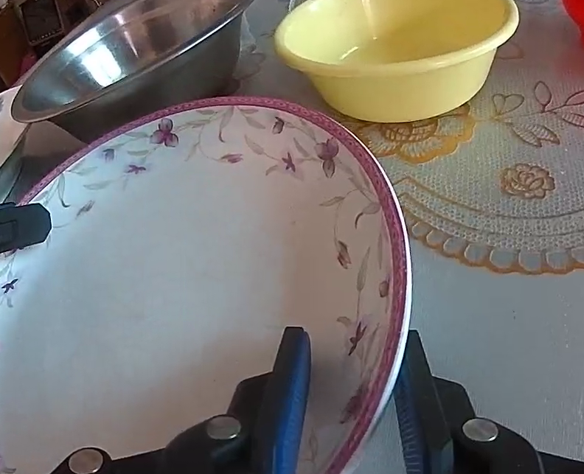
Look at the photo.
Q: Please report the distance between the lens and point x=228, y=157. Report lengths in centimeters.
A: 20.0 cm
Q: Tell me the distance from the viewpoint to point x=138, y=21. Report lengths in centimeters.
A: 29.9 cm
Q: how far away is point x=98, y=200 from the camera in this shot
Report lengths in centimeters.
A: 21.3 cm
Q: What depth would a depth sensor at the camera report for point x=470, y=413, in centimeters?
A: 7.7 cm
